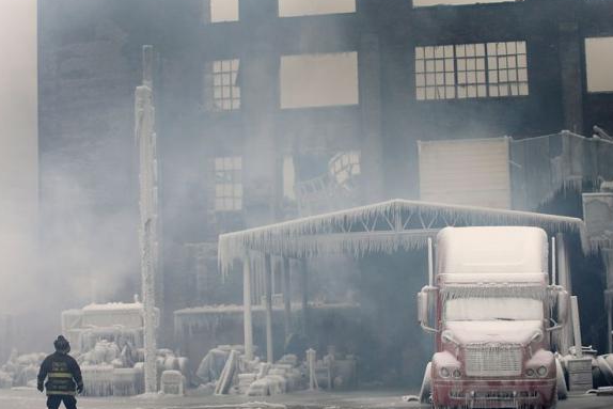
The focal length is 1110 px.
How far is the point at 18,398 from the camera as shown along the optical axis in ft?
92.5

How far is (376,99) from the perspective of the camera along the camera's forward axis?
40486 millimetres

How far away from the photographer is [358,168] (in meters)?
40.9

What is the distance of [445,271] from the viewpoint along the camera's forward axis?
748 inches

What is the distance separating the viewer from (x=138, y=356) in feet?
103

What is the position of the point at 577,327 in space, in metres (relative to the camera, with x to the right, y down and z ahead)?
(6.16, 2.79, 25.38)

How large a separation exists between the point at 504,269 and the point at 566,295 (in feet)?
3.59

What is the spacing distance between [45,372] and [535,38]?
90.2ft

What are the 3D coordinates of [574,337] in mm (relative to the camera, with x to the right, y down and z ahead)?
(6715, 3351, 28000)

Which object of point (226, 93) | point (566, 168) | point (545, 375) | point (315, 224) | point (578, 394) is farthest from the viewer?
point (226, 93)

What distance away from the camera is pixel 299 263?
38.4 metres

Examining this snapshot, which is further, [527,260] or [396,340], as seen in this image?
[396,340]

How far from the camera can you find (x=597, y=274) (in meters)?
34.7

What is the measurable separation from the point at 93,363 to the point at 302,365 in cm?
571

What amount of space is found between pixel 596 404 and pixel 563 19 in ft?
73.4

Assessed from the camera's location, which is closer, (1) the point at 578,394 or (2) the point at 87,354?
(1) the point at 578,394

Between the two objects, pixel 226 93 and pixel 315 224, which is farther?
pixel 226 93

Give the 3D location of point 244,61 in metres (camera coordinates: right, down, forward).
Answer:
(-2.35, -5.38, 41.62)

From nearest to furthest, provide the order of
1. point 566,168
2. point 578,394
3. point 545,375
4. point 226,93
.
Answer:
1. point 545,375
2. point 578,394
3. point 566,168
4. point 226,93

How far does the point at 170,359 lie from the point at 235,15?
16.3 m

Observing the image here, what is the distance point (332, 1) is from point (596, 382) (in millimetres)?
21302

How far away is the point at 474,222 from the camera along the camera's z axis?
2859cm

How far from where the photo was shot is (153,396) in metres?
27.4
